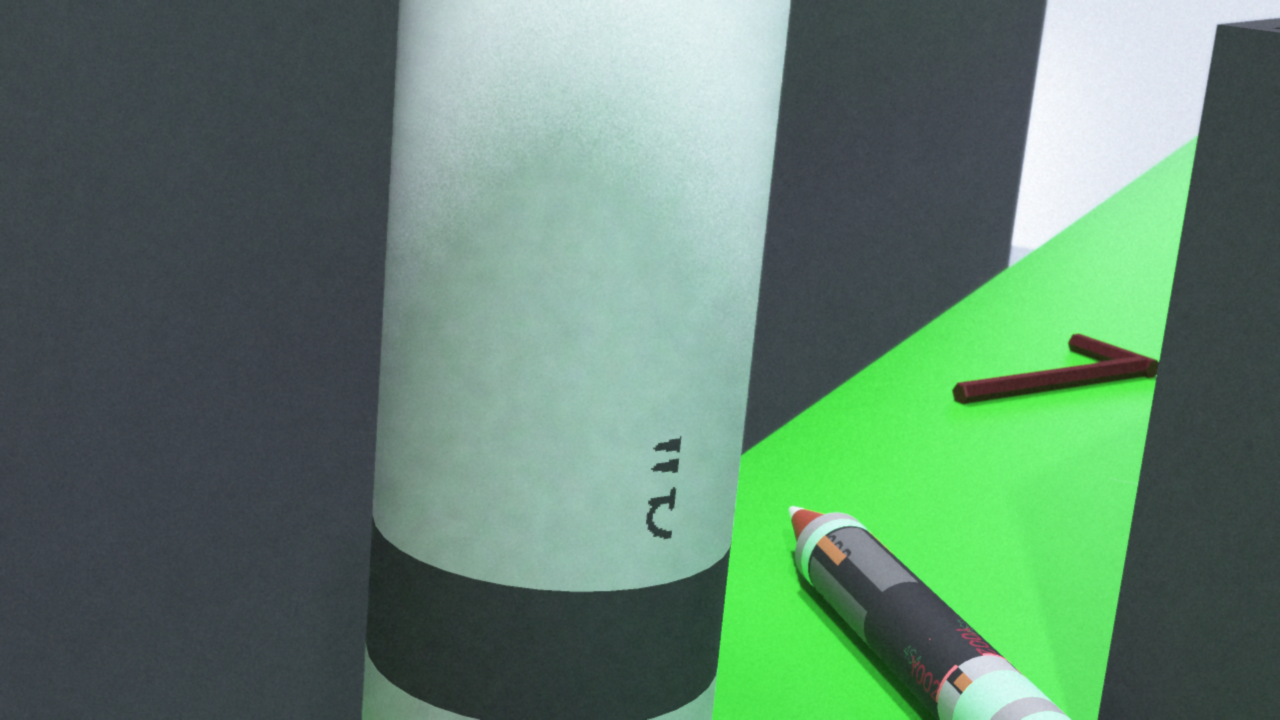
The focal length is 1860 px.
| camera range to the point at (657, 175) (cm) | 23.7 |
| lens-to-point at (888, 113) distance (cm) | 96.2 |
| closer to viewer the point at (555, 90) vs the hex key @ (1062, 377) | point at (555, 90) |
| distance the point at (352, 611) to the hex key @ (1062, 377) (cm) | 21.8 |
